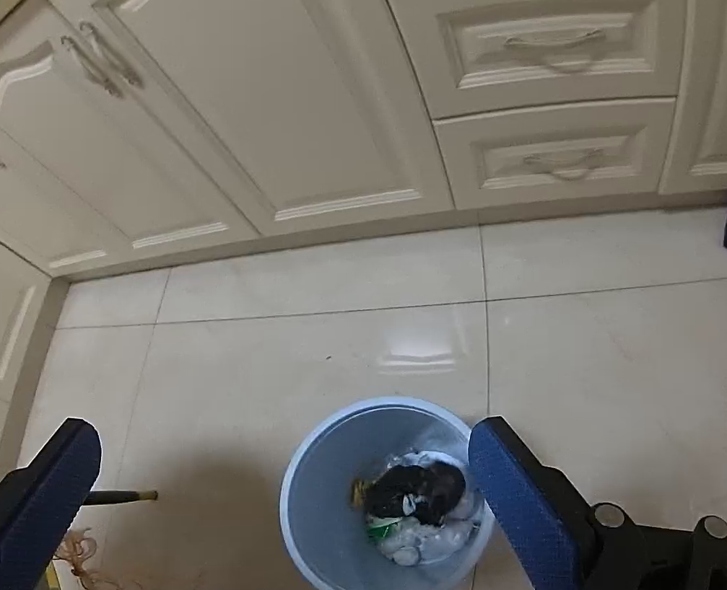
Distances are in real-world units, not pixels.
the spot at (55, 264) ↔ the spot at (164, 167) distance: 678 millimeters
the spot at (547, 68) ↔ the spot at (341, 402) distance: 664 millimeters
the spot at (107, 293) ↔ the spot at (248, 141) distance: 783 millimeters
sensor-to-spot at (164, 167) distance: 754 millimeters
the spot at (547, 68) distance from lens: 530 millimeters
